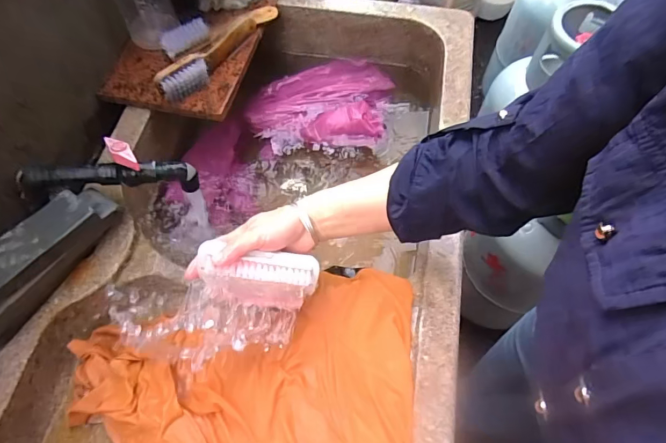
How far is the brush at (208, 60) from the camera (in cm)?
65.0
